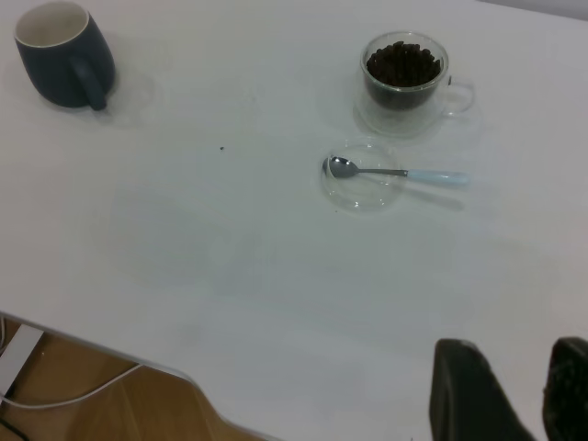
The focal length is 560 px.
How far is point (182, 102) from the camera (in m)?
0.637
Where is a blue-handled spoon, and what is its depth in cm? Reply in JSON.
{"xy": [395, 171], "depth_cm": 57.5}
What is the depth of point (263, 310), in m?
0.500
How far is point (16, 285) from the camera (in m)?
0.523
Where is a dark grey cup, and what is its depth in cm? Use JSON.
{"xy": [62, 54], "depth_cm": 57.2}
